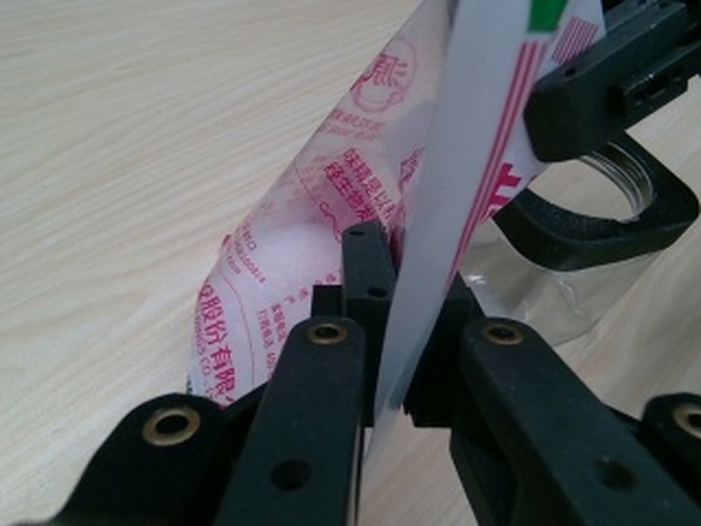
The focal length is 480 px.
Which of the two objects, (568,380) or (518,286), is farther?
(518,286)

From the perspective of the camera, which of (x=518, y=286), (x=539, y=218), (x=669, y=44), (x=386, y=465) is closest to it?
(x=669, y=44)

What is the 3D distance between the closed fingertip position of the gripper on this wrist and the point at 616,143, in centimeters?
13.8

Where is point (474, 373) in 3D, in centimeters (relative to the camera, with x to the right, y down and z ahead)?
(1.8, 1.6, 6.9)

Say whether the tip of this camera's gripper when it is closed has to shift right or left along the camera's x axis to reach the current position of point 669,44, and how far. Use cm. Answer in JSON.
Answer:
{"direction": "right", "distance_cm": 7.1}

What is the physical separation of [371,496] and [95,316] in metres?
0.141

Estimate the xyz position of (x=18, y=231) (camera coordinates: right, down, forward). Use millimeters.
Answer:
(-166, -16, 238)

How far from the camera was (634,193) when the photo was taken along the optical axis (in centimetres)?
18.4

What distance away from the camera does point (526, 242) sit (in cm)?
16.0

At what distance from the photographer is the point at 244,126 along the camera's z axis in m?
0.312

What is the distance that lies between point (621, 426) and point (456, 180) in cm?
3.6

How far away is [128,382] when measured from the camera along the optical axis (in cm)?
19.4

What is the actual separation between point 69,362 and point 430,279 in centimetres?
18.4

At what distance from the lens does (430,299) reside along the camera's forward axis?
7.3 cm

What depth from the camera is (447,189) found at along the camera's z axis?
0.064 m

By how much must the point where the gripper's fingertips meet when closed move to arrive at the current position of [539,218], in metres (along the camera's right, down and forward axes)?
(0.053, -0.017, 0.047)

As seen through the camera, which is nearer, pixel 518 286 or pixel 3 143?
pixel 518 286

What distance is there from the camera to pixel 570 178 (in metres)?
0.293

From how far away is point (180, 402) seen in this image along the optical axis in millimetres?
63

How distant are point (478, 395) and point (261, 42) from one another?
388 mm

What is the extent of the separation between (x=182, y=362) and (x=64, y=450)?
51mm

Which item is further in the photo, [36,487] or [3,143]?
[3,143]

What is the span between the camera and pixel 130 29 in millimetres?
382

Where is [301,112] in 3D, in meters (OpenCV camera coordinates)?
(-0.034, -0.104, 0.329)

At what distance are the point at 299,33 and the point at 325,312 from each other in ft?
1.232

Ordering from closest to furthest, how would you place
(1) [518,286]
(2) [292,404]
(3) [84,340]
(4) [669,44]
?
(2) [292,404]
(4) [669,44]
(3) [84,340]
(1) [518,286]

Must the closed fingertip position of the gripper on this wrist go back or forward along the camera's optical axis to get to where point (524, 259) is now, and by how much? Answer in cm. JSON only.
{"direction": "forward", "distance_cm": 5.5}
